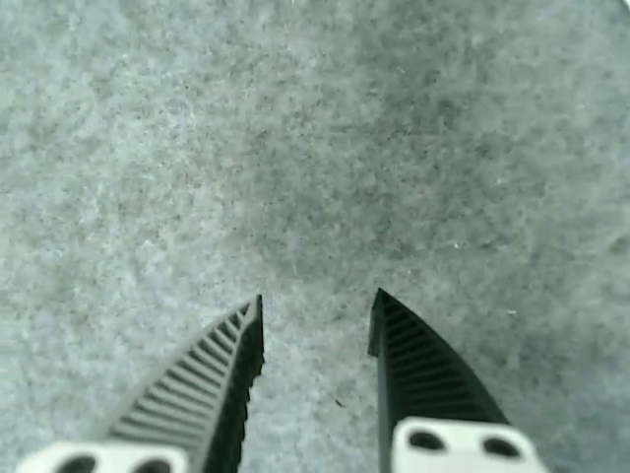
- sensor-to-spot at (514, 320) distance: 125 millimeters
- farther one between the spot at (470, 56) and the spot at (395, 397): The spot at (470, 56)
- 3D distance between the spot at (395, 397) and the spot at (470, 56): 84 millimeters
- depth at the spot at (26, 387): 133 millimeters
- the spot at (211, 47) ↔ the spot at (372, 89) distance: 44 millimeters
